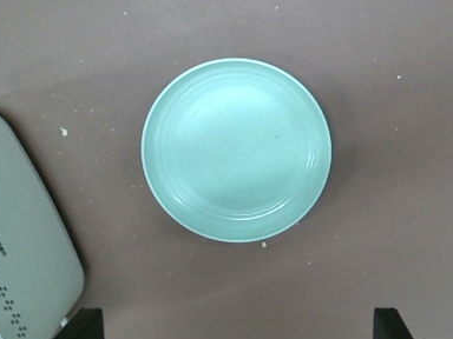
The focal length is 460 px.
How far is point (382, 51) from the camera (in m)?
0.482
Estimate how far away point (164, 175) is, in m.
0.491
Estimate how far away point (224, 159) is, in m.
0.496
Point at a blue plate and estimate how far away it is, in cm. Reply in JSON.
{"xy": [237, 139], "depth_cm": 49.2}
